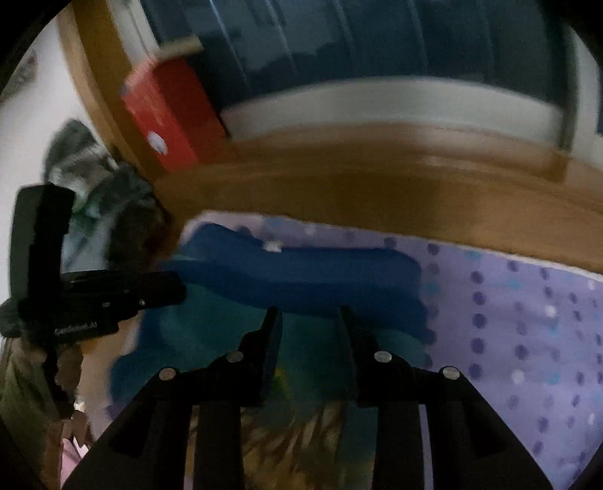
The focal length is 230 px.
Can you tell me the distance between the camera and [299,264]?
0.19 meters

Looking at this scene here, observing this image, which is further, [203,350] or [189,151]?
[189,151]

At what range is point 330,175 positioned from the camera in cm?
21.2

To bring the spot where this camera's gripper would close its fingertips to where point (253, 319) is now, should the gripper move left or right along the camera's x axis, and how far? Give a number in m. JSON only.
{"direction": "left", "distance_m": 0.039}

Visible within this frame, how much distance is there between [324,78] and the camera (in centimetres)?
25.2

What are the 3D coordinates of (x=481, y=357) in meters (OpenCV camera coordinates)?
(0.140, 0.083, 0.128)

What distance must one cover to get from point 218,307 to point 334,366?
0.333 ft

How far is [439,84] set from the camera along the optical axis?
0.614 feet

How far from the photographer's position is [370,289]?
0.508 ft

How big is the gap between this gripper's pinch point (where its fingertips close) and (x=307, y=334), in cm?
2.7

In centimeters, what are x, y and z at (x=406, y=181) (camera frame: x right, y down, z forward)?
(8.9, -6.2, 18.1)

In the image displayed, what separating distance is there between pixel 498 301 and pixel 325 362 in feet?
0.53

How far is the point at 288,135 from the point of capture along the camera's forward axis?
0.965 ft

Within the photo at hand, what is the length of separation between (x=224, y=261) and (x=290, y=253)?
6.1 centimetres

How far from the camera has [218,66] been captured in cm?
27.8

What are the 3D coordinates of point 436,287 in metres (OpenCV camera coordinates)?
(0.115, 0.030, 0.176)

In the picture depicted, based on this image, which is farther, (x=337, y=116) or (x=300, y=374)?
(x=337, y=116)

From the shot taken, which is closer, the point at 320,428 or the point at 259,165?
the point at 320,428

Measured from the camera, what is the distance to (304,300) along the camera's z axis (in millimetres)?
166

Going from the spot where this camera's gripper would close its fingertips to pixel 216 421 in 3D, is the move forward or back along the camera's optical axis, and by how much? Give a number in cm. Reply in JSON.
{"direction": "back", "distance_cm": 8.1}

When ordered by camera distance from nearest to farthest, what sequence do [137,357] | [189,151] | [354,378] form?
[354,378], [137,357], [189,151]

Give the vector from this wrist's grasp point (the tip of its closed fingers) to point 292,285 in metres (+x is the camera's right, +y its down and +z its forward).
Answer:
(-0.010, -0.011, 0.047)

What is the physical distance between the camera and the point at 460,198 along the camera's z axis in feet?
0.54

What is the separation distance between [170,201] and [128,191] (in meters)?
0.10

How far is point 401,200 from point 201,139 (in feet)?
1.11

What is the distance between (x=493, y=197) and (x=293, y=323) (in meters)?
0.20

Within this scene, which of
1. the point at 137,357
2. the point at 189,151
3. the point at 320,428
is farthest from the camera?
the point at 189,151
